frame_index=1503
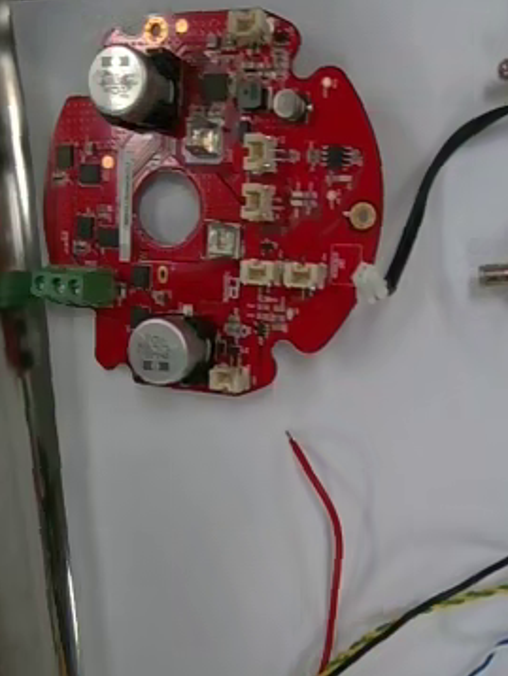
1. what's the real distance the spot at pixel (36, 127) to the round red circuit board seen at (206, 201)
5.3 cm.
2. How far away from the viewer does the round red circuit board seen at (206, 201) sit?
18.5 cm.
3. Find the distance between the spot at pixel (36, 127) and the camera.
20.1 cm.
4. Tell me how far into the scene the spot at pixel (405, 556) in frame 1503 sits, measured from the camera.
19.4 cm.
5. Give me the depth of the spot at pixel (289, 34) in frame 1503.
17.6 cm.
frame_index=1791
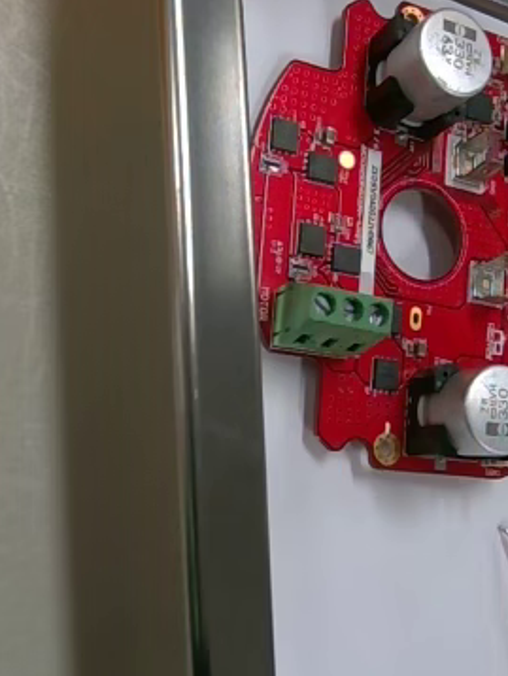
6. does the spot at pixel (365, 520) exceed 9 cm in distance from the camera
Yes.
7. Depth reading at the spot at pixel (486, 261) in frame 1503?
18.4 cm.
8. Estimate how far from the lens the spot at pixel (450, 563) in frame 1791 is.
15.1 cm.
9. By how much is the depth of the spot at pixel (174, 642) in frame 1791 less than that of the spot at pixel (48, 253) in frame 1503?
8.1 cm.
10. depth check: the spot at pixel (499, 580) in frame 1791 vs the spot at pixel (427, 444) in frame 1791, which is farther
The spot at pixel (499, 580) in frame 1791.
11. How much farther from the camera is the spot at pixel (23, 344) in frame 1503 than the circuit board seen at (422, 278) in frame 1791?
5.3 cm.
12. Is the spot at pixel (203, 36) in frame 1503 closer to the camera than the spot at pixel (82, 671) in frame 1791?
No.
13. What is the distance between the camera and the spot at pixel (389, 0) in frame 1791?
15.9 cm.
